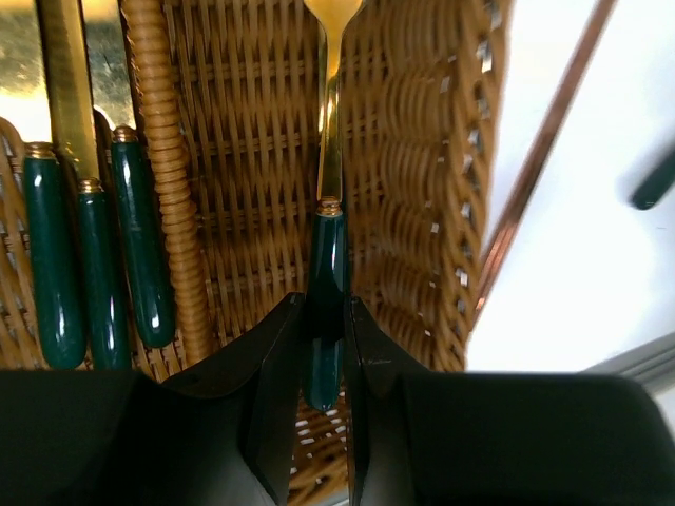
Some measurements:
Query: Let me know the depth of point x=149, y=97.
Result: Point x=149, y=97 sits about 10.1 cm away.
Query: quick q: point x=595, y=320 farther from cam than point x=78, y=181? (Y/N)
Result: Y
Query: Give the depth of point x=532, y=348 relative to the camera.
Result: Maybe 29.6 cm.
